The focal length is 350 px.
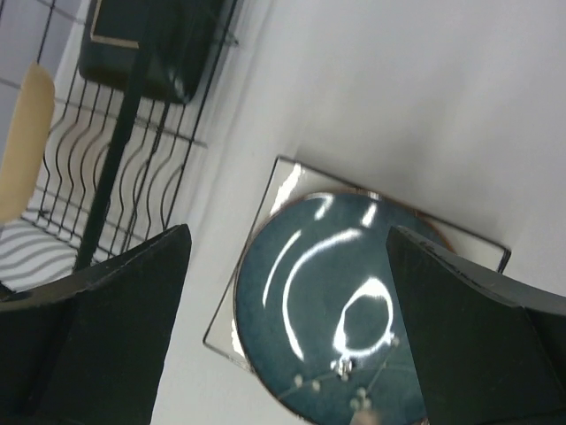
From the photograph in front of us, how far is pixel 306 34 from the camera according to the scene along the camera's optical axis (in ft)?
1.327

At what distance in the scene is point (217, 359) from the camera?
0.397 metres

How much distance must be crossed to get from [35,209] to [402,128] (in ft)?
1.806

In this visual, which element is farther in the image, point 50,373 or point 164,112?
point 164,112

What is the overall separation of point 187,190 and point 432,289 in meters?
0.375

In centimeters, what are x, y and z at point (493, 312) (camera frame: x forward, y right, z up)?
(7.7, 4.7, -2.4)

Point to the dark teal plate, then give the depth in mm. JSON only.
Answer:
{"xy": [318, 266], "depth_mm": 339}

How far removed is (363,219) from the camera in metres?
0.320

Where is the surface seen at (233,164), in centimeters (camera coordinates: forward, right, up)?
(42.0, -6.2, 5.1)

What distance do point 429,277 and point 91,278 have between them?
0.321 feet

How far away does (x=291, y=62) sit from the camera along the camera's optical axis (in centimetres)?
40.7

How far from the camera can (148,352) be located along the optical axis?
10.9 cm

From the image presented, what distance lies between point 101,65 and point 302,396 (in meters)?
0.464

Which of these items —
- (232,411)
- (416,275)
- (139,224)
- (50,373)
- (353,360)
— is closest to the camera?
(50,373)

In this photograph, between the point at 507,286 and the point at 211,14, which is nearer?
the point at 507,286

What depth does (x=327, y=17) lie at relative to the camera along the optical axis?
1.303ft

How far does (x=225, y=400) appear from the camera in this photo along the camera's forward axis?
1.270 feet

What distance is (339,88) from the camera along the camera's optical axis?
0.381 meters
